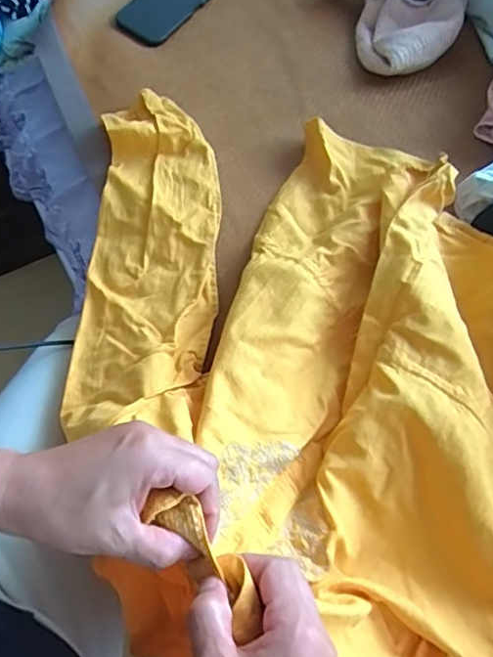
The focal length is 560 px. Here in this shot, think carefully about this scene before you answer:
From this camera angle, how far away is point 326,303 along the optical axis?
570 millimetres

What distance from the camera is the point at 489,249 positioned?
1.931 feet

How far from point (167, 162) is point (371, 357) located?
34.0cm

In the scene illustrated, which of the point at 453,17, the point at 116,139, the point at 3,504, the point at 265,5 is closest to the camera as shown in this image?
the point at 3,504

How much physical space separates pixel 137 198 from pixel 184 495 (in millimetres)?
412

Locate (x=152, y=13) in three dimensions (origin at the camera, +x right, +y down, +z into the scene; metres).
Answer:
(-0.136, -0.455, 0.787)

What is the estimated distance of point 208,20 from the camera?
0.80m

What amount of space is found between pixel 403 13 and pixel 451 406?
566 mm

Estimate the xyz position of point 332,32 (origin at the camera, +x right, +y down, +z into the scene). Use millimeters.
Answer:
(123, -427, 798)

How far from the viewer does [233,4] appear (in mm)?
810

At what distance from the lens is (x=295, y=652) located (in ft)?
0.93

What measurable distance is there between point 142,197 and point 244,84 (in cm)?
23.8

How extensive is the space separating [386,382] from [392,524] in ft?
0.39

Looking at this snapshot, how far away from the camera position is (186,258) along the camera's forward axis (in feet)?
2.04

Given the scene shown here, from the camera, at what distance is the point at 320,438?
1.747 feet

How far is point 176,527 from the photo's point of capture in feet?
1.07

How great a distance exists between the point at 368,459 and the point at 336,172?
33.9 cm

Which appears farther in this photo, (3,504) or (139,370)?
(139,370)

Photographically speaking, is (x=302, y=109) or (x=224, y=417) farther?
(x=302, y=109)

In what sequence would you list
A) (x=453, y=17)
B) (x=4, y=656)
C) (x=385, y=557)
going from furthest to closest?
(x=453, y=17) > (x=385, y=557) > (x=4, y=656)

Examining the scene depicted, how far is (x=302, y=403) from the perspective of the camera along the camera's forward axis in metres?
0.52

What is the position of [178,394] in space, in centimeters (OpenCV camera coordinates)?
(-6.1, 5.9, 50.5)

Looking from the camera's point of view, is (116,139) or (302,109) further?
(302,109)
